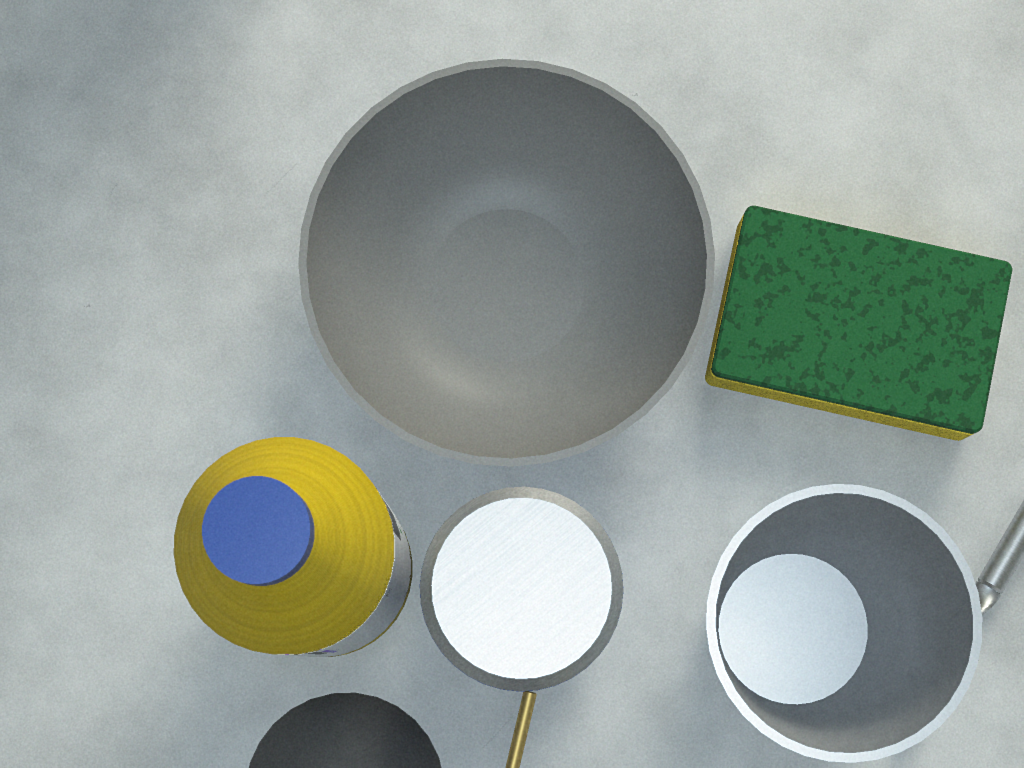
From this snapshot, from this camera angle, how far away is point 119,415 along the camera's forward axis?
0.728 m

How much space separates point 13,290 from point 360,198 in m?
0.145

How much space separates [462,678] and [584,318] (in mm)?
148

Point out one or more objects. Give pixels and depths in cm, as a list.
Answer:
- sponge (859, 323): 70.6 cm
- bowl (506, 262): 73.4 cm

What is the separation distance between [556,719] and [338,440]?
137 mm

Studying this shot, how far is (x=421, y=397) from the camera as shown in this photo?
0.712 meters

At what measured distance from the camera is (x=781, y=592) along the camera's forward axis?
2.346ft

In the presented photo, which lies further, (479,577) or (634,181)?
(634,181)

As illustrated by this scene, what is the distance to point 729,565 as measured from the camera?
2.054 feet

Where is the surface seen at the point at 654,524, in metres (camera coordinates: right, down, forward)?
(0.055, 0.055, 0.723)

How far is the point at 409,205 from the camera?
731mm

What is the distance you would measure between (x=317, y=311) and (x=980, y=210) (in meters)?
0.269

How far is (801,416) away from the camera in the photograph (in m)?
0.730

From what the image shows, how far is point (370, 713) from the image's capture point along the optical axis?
65.7cm

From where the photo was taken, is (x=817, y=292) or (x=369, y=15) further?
(x=369, y=15)

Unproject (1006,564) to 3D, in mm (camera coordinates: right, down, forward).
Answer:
(189, 69, 711)

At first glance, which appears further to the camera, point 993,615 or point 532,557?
point 993,615

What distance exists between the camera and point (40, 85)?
0.748 m
